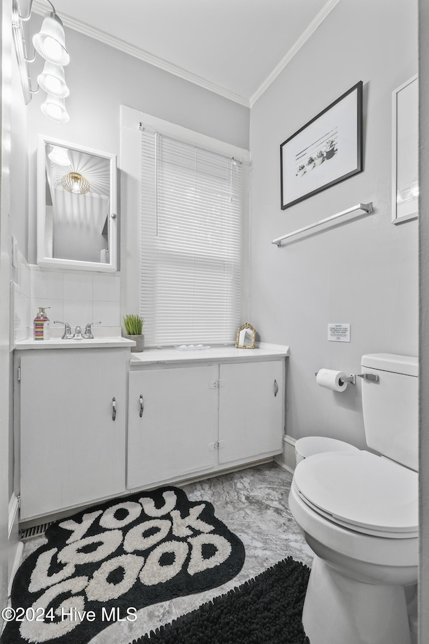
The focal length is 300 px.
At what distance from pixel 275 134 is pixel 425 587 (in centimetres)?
254

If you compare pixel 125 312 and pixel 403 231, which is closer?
pixel 403 231

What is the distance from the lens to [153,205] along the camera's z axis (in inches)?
84.7

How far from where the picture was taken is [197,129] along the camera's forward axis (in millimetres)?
2344

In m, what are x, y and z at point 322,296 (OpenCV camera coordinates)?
(0.65, -0.15, 1.80)

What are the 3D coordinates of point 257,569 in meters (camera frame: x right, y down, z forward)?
(0.17, 0.98, 1.19)

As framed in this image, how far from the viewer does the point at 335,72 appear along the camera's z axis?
68.2 inches

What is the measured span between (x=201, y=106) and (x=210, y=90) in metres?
0.16

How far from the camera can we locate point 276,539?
136 cm

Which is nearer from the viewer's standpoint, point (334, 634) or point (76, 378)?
point (334, 634)

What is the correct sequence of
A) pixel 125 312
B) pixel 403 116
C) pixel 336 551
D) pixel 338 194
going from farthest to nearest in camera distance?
pixel 125 312
pixel 338 194
pixel 403 116
pixel 336 551

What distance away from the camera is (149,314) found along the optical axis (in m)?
2.14

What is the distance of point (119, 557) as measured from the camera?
123 centimetres

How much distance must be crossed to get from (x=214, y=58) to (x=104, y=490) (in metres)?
2.85

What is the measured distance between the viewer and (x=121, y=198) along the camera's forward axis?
205 centimetres

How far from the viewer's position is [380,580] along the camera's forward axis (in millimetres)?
798

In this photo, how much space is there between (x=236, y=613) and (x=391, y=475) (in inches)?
27.5

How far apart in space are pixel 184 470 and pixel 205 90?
8.98 feet

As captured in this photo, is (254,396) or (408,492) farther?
(254,396)

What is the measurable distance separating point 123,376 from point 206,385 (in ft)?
1.59

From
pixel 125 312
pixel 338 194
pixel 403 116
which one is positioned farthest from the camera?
pixel 125 312

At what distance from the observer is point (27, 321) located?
67.5 inches

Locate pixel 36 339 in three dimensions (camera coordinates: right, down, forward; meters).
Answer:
(-0.97, 0.09, 1.65)
